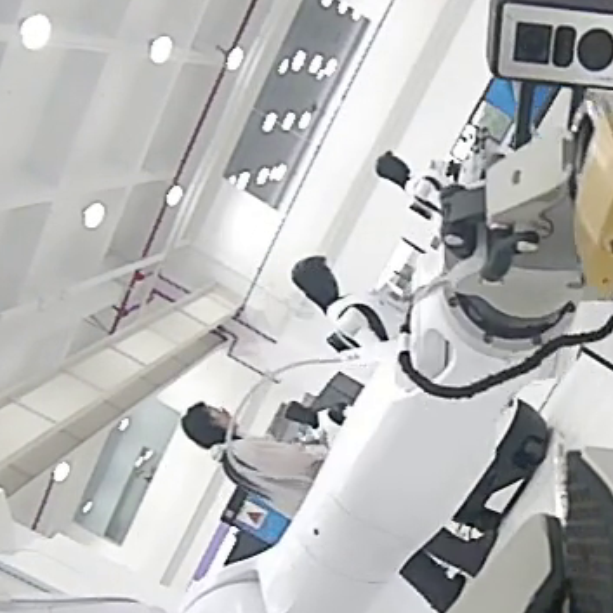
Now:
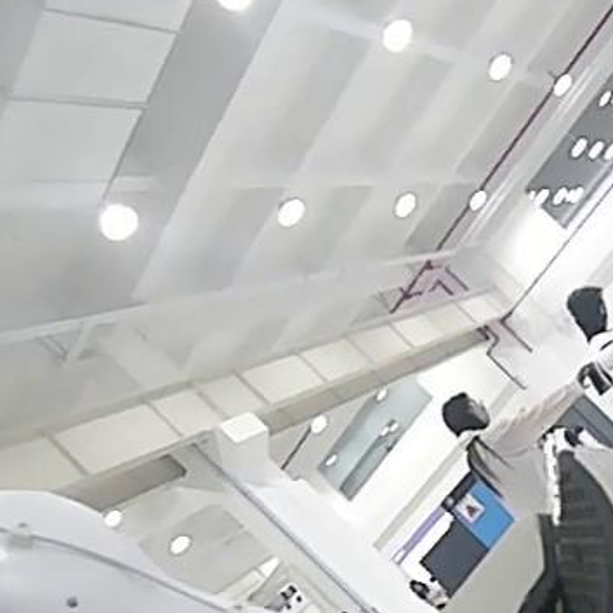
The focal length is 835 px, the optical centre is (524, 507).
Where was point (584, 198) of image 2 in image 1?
[289, 174]
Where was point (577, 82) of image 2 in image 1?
[249, 54]
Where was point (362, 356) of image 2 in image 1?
[89, 388]
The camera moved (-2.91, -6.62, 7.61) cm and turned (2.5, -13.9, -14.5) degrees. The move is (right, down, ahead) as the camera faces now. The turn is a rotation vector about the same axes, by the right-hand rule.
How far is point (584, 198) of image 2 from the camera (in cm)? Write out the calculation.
Match in image 1: (289, 174)
Lens distortion: small
Corrected for the turn = (289, 174) rotated by (-2.5, 13.9, 14.5) degrees = (579, 202)
Shift in x = 579 - 584 = -5 px, too small to triangulate
Depth: about 588.3 cm
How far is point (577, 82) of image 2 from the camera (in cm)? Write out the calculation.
Match in image 1: (249, 54)
Lens distortion: too large to triangulate
Depth: about 584.5 cm
